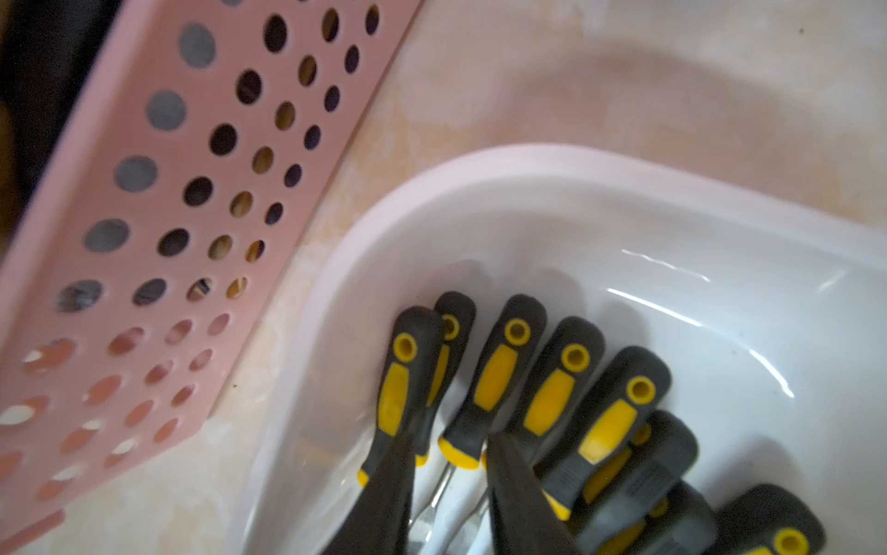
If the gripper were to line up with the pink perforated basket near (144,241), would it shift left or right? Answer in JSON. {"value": "left"}
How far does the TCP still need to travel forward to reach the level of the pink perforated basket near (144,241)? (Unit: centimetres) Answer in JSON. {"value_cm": 0.8}
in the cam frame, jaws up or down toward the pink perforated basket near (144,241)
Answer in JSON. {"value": "up"}
